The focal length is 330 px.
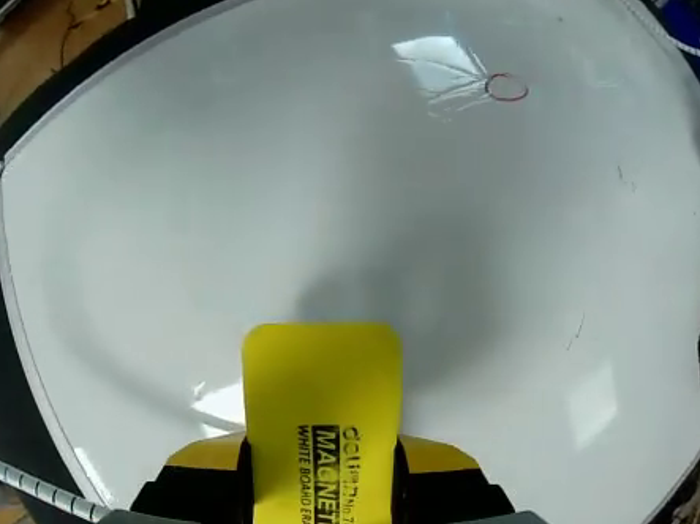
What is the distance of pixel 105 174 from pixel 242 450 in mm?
183

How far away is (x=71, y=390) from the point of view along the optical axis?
5.63 inches

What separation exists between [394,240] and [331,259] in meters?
0.033

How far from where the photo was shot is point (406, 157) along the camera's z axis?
0.171 m

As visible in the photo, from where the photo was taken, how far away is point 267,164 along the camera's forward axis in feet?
0.546

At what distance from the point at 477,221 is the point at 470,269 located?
2.6 cm

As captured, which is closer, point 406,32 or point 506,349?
point 506,349

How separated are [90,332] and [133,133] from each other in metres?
0.125

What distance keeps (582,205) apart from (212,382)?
244mm

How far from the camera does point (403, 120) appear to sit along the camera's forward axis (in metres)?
0.174

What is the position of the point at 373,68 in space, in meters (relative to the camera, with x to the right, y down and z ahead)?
(0.016, -0.118, 0.178)

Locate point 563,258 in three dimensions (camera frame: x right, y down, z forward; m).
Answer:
(0.128, -0.005, 0.171)

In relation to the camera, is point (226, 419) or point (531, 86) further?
point (531, 86)

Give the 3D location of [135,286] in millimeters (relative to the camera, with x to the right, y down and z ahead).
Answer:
(-117, 11, 155)

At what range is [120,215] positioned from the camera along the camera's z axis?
15.9cm

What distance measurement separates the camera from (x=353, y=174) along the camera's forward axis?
0.552 ft

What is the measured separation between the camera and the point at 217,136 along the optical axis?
16.7 cm

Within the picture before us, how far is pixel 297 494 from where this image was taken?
0.080m

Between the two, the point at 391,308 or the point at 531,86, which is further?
the point at 531,86

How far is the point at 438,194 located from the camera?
17.0 centimetres

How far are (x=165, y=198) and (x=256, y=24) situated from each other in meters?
0.135
